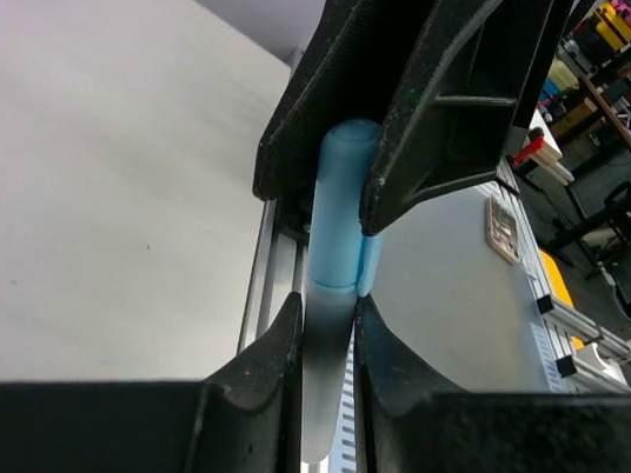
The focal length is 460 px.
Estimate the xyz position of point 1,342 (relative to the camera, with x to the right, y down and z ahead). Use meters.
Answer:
(-0.186, 0.063, 0.277)

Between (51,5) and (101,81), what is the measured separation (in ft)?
0.330

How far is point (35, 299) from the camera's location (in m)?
0.303

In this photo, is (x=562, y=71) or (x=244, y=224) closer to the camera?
(x=244, y=224)

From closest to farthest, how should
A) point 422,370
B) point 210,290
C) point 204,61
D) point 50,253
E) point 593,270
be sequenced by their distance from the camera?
point 422,370
point 50,253
point 210,290
point 204,61
point 593,270

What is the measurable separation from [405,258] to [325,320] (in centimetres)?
48.1

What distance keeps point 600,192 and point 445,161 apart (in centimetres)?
478.5

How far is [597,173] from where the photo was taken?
4.212 m

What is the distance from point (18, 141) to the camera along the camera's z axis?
1.181 ft

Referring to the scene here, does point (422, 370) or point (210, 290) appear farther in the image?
point (210, 290)

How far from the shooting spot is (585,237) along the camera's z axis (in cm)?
409.3

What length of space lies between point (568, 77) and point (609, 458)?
490.8 cm

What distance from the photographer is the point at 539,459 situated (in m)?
0.031

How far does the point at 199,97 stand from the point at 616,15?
5000 millimetres

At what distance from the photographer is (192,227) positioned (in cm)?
41.5

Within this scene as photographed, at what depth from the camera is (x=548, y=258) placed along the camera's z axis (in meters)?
2.106

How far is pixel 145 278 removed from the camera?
1.178ft

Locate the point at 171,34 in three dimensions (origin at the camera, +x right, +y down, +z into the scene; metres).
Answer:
(-0.173, -0.243, 0.562)

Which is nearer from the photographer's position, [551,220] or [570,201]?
[551,220]

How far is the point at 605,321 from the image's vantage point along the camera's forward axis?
345.1 cm

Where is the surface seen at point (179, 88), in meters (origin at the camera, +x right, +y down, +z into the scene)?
(-0.149, -0.162, 0.514)

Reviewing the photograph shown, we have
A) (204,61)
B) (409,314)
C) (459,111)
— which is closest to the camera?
(459,111)

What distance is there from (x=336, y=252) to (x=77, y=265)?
279mm
